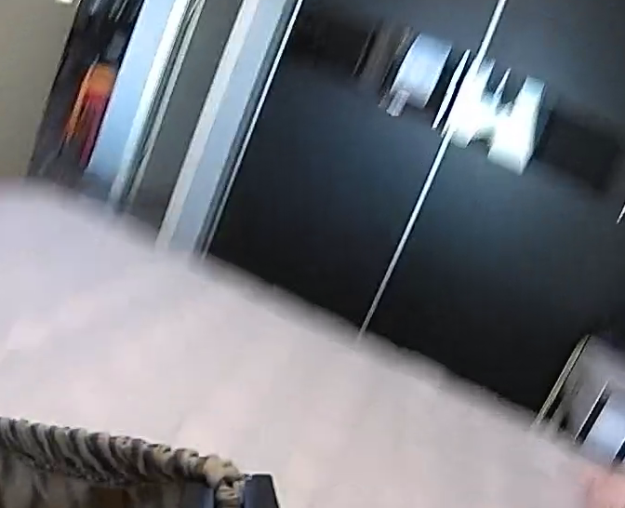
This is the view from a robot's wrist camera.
Distance of the spot at pixel (66, 131) from the lens (m)? Just the number. Answer: 4.11
What depth does the camera see the spot at pixel (419, 65) at (m)? Just the number. Answer: 2.58
How much distance separates the camera from the spot at pixel (392, 296) (m)? Just the number. Answer: 2.65
